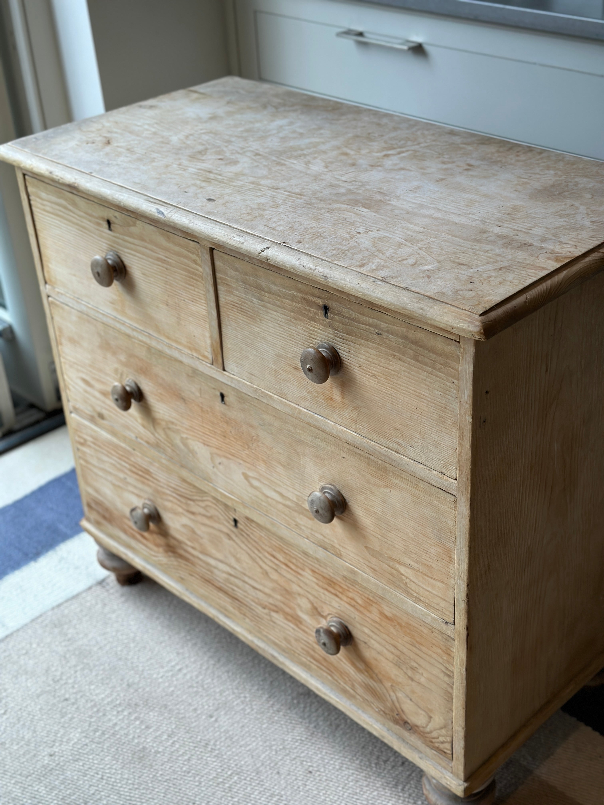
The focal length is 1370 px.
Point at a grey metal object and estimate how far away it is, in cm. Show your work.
Pixel: (378, 39)
Endpoints: (337, 33), (420, 47)
Apparent size = √((420 − 337)² + (47 − 33)²) = 84 px
True size ≈ 16.5 cm
Depth = focal length × true size / apparent size = 1370 × 16.5 / 84 = 269.1 cm
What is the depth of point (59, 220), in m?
2.41
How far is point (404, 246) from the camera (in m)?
2.00
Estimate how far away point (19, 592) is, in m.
2.89
